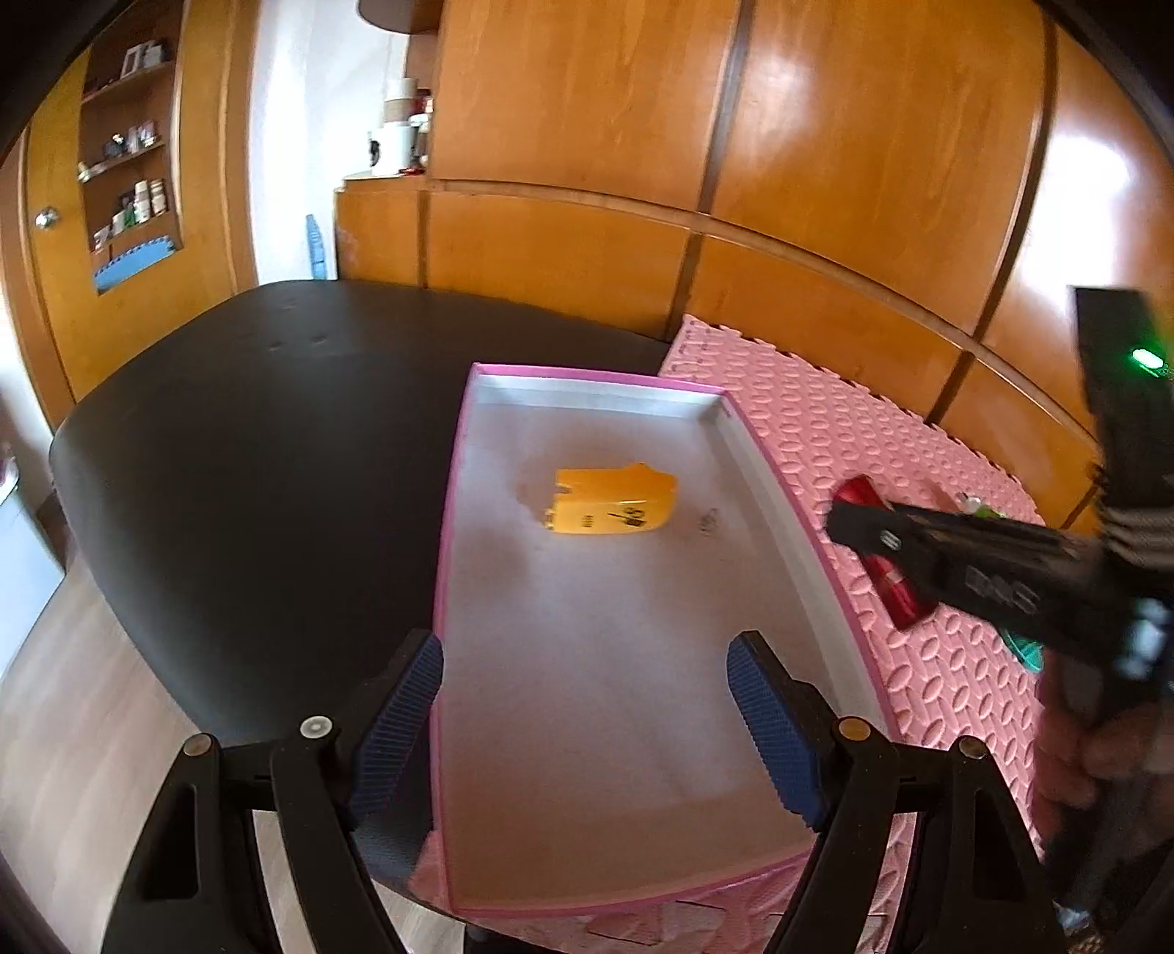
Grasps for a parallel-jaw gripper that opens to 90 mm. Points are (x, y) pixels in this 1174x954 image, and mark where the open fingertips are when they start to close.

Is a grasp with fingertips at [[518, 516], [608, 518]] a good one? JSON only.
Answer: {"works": false, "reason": "finger_hits_object"}

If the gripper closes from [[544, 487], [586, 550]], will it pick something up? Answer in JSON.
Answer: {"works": true}

